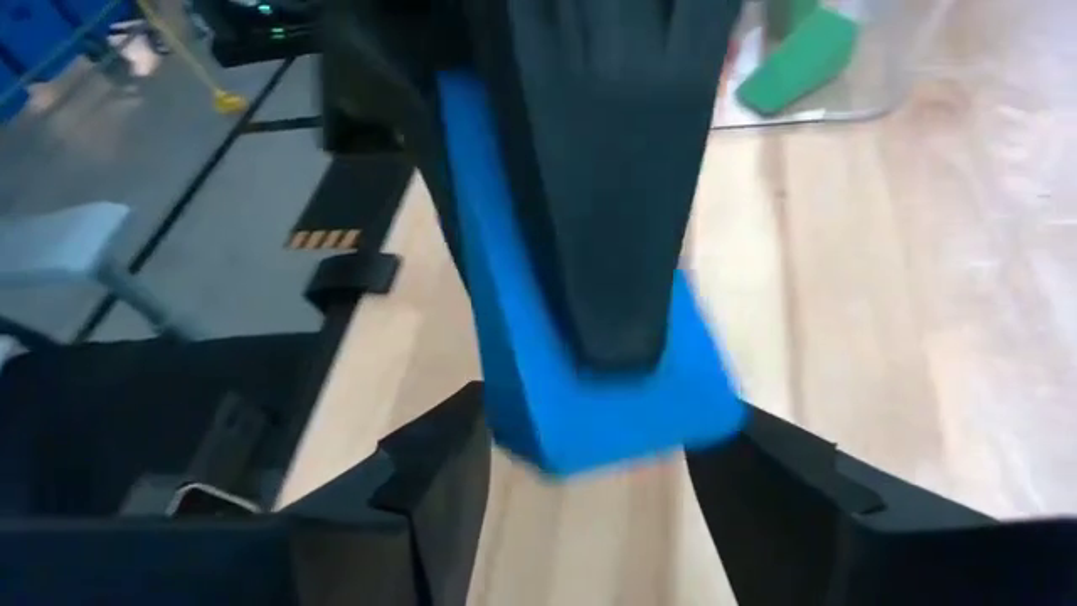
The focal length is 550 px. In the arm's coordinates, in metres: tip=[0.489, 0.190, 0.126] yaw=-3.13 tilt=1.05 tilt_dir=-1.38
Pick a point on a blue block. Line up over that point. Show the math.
Blue block: at (578, 419)
Spot straight below the gripper: (594, 398)
Error right in the picture ~ 0.006 m (measured in the arm's xy plane; from this camera angle, the point appears left of the landing spot)
Error up in the picture ~ -0.024 m
Picture right, in the arm's axes = (cos(yaw), sin(yaw)) = (cos(-3.13), sin(-3.13)) = (-1.000, -0.012)
Picture up, in the arm's axes = (-sin(yaw), cos(yaw)) = (0.012, -1.000)
Move = error right * picture right + error up * picture up = 0.006 * (-1.000, -0.012) + (-0.024) * (0.012, -1.000) = (-0.006, 0.024) m
Goal = tip + move = (0.489, 0.190) + (-0.006, 0.024) = (0.483, 0.214) m
Length of the move = sqrt((-0.006)**2 + 0.024**2) = 0.025 m
Lined up to begin with (within 0.02 m)? 0.025 >= 0.02, so no
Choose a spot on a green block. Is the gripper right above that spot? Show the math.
Green block: at (810, 58)
Spot straight below the gripper: (594, 398)
Error right in the picture ~ 0.120 m
Error up in the picture ~ 0.251 m
Picture right, in the arm's axes = (cos(yaw), sin(yaw)) = (cos(-3.13), sin(-3.13)) = (-1.000, -0.012)
Picture up, in the arm's axes = (-sin(yaw), cos(yaw)) = (0.012, -1.000)
Move = error right * picture right + error up * picture up = 0.120 * (-1.000, -0.012) + 0.251 * (0.012, -1.000) = (-0.117, -0.252) m
Goal = tip + move = (0.489, 0.190) + (-0.117, -0.252) = (0.372, -0.062) m
Length of the move = sqrt((-0.117)**2 + (-0.252)**2) = 0.278 m
Lined up (within 0.02 m)? 0.278 >= 0.02, so no
